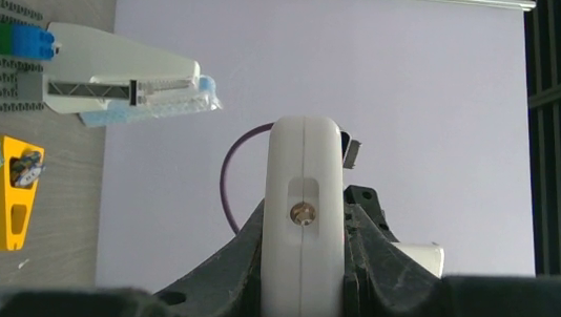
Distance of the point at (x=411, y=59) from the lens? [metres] 1.007
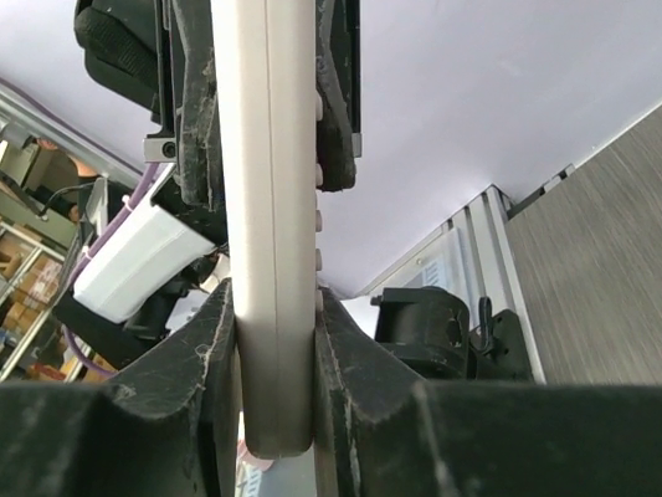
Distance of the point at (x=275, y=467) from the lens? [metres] 0.768
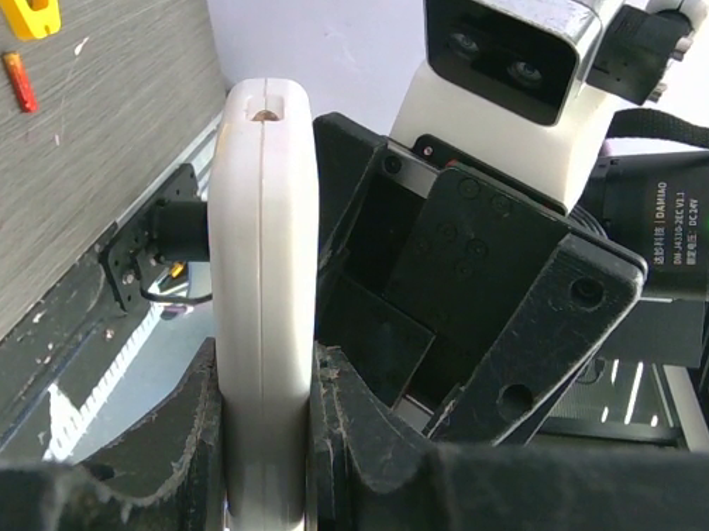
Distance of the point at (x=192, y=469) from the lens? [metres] 0.068
